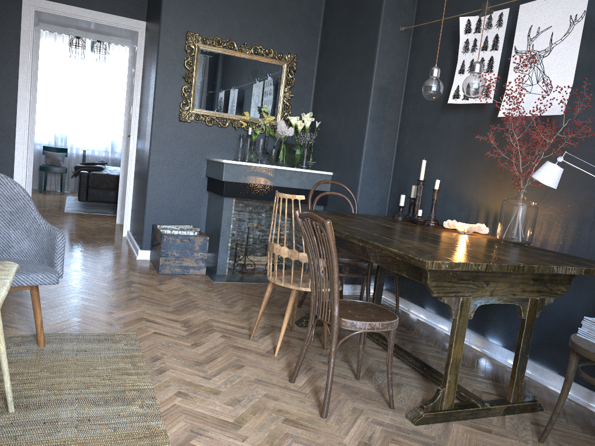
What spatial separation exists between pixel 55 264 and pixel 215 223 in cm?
218

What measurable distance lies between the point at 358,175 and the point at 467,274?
7.01 feet

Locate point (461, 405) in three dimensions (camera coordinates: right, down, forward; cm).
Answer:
(72, 76, 225)

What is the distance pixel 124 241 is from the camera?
5.37 metres

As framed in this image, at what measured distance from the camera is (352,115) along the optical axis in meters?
4.29

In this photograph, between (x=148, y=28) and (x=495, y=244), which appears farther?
(x=148, y=28)

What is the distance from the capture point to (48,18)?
554 cm

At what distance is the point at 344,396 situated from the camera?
2313 millimetres

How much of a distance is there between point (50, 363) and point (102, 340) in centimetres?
35

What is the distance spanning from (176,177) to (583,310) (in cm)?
337

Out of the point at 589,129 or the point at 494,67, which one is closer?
the point at 589,129

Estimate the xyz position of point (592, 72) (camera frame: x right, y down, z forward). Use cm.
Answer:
(151, -81, 264)

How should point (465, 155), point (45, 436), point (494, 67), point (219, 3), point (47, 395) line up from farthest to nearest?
1. point (219, 3)
2. point (465, 155)
3. point (494, 67)
4. point (47, 395)
5. point (45, 436)

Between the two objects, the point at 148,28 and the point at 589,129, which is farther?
the point at 148,28

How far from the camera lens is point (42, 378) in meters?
2.14

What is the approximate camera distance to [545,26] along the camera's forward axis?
281 cm

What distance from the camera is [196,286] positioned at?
3923 millimetres

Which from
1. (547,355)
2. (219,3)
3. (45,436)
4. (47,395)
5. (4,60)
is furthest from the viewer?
(4,60)

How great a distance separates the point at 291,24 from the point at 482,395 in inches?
146

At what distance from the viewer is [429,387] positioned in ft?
8.30

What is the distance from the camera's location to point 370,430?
2039 millimetres

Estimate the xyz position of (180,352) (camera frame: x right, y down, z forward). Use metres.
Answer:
(-0.59, 0.61, 2.59)

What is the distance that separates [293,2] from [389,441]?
4095mm
